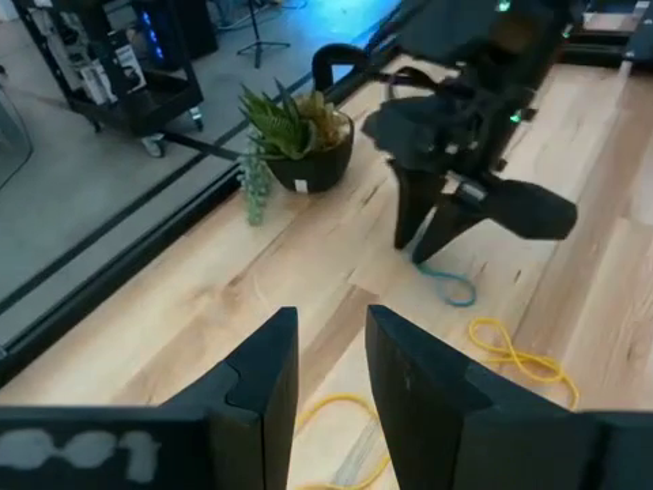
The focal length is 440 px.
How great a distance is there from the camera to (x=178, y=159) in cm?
228.5

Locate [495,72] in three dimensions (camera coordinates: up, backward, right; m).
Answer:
(0.119, -0.313, 0.116)

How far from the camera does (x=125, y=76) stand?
224.5 centimetres

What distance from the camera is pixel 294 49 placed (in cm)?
321.6

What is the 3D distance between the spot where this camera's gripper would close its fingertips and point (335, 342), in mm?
239

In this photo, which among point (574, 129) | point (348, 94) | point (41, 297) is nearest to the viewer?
point (574, 129)

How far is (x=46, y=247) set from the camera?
1.887 meters

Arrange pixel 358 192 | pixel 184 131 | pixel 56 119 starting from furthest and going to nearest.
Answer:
pixel 56 119 → pixel 184 131 → pixel 358 192

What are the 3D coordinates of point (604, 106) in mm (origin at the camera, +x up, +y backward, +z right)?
(160, -533, 322)

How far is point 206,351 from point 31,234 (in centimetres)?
208.0

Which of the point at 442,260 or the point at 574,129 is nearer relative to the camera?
the point at 442,260

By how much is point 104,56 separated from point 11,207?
919 millimetres

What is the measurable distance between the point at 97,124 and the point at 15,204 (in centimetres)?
82.3

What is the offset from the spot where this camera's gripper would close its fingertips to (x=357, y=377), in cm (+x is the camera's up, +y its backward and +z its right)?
(-7.5, -20.9, 1.9)

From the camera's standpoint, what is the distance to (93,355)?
36.0 centimetres

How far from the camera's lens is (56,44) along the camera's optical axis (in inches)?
95.48

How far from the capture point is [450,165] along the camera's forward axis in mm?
345

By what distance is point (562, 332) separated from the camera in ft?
1.068

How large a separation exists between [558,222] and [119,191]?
220.8 centimetres

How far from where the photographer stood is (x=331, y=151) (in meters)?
0.443

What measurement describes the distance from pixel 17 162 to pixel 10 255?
95.0 centimetres

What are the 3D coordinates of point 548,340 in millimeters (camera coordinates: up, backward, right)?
(-68, -321, 157)

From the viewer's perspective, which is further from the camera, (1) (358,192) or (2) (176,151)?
(2) (176,151)

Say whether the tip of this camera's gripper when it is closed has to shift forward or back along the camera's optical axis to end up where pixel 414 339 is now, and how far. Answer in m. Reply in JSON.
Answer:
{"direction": "back", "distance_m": 0.023}

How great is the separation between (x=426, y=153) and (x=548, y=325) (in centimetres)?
15.4

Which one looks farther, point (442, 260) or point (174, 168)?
point (174, 168)

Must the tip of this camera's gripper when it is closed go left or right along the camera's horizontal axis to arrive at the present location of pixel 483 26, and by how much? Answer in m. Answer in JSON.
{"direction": "right", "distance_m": 0.089}
